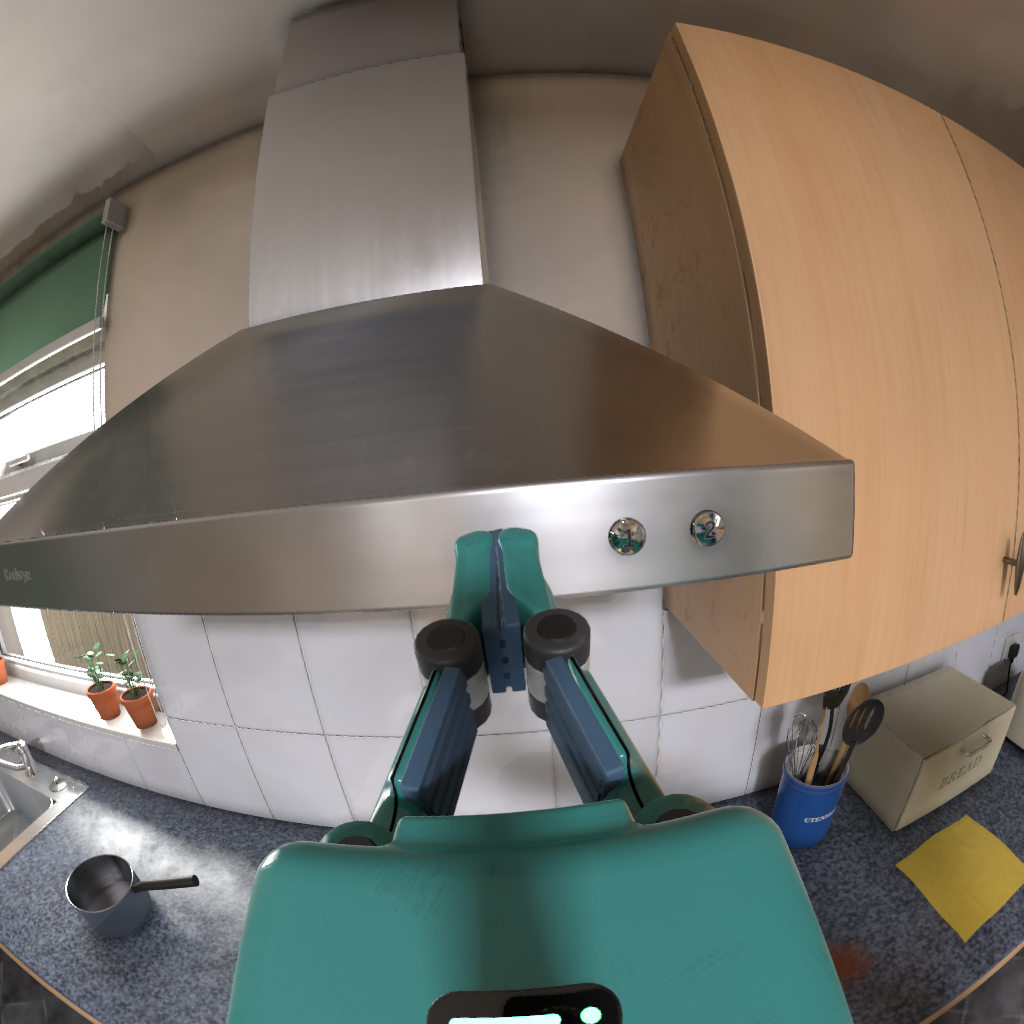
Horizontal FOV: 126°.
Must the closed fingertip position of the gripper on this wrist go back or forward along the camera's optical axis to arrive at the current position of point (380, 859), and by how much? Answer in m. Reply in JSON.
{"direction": "back", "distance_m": 0.090}

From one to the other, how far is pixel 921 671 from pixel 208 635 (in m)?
1.461

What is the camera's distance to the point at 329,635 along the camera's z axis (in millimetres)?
688

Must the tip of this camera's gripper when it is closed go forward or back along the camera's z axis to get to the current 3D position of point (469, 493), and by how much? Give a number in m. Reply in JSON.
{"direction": "forward", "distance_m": 0.046}

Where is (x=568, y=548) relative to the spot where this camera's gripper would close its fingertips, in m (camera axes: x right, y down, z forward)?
(0.026, -0.008, 0.048)

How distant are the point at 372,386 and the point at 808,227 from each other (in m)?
0.400

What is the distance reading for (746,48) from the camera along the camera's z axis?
0.895 ft

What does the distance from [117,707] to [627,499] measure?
1306 millimetres

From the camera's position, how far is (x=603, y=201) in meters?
0.599

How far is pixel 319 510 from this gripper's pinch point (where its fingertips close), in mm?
92

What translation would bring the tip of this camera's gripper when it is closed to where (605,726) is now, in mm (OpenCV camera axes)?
(20, 16, -59)

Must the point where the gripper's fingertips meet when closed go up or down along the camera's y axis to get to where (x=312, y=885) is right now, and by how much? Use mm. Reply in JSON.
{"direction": "down", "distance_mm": 22}

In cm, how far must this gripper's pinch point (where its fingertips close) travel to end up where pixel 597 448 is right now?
8.8

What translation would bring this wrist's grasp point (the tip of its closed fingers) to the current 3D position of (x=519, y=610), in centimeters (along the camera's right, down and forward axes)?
(0.5, 0.2, -2.3)

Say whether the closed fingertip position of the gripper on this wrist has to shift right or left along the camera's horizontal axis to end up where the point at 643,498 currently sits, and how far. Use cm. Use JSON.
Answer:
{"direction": "right", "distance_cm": 5.6}

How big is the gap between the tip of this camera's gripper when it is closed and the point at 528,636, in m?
0.038

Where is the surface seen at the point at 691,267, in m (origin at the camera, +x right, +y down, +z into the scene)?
(0.196, -0.267, 0.433)

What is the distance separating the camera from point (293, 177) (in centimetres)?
37.8

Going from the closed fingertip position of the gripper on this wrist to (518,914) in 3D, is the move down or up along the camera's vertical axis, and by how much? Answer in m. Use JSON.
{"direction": "down", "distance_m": 0.021}

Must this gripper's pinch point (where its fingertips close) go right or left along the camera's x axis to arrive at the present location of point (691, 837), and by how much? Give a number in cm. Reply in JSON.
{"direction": "right", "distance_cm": 2.5}
